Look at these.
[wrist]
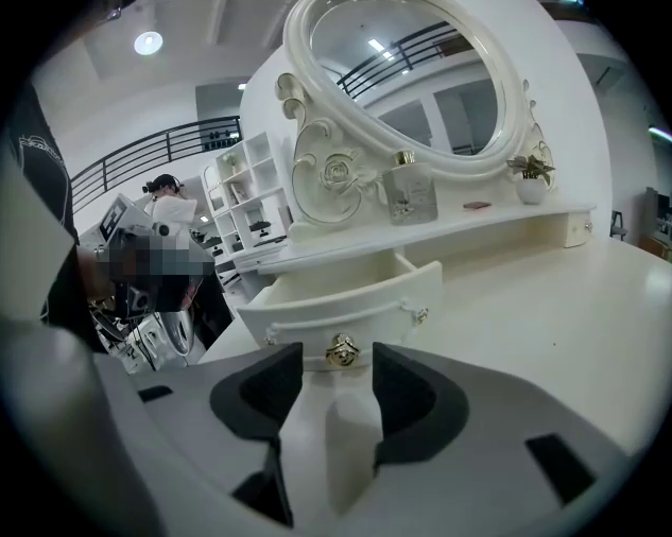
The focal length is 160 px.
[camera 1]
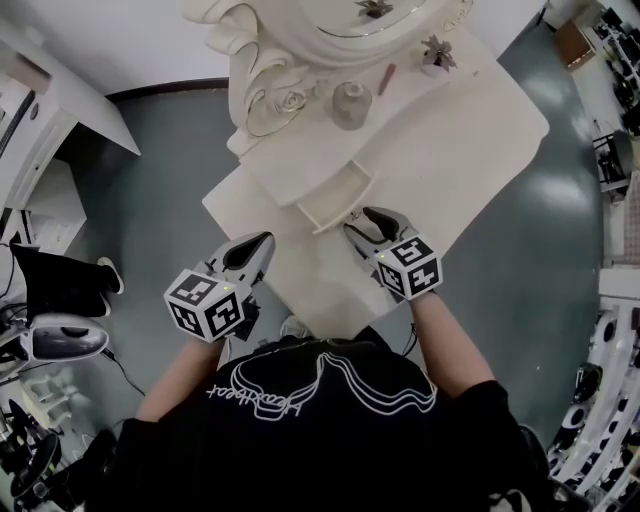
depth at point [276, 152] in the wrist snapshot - 1368 millimetres
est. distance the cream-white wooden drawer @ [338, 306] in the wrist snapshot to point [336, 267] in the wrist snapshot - 75 millimetres
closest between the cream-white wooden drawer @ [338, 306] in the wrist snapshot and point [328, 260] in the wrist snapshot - The cream-white wooden drawer @ [338, 306] in the wrist snapshot
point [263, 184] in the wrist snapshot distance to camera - 1502 millimetres
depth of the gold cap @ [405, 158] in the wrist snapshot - 168 millimetres
